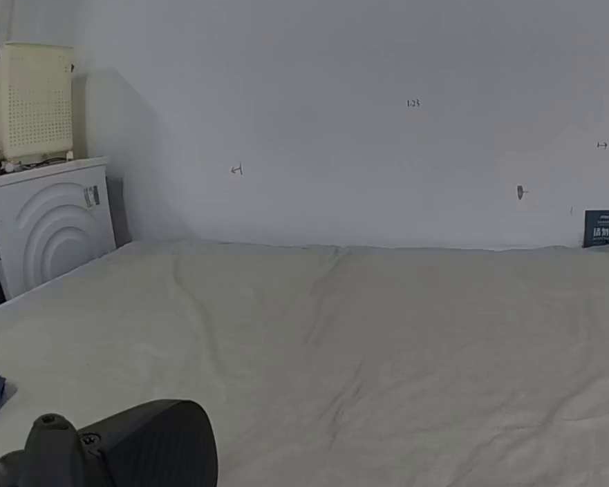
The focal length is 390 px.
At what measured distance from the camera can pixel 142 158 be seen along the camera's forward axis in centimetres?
160.4

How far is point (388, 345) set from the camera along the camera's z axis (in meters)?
0.653

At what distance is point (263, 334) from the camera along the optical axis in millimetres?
739

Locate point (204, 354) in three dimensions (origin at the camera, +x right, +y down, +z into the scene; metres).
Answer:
(-0.183, 0.192, 0.681)

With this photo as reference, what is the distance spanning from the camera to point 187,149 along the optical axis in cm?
149.7

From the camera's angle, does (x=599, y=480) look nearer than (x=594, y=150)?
Yes

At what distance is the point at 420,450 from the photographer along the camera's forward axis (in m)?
0.413

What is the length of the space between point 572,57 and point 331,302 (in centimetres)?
100.7

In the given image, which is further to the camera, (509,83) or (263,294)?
(509,83)

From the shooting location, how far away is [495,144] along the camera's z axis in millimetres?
1063

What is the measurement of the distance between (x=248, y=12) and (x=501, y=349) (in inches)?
52.40

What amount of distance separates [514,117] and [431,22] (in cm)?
40.2

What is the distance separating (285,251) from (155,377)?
690mm

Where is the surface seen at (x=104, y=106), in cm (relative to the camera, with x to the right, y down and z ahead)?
(-96.4, -57.8, 164.2)

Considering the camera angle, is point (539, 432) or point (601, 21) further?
point (601, 21)

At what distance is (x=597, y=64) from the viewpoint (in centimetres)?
86.6

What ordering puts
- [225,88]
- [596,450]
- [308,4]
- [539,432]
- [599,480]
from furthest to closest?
[225,88]
[308,4]
[539,432]
[596,450]
[599,480]

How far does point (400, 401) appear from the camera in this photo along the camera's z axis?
505mm

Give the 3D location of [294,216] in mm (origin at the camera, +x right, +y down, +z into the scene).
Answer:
(-38, -92, 1384)

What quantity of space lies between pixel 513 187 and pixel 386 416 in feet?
2.942

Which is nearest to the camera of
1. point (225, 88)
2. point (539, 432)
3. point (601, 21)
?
point (539, 432)

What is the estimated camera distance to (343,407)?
1.682 ft

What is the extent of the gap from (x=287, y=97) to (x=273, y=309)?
76.5 cm
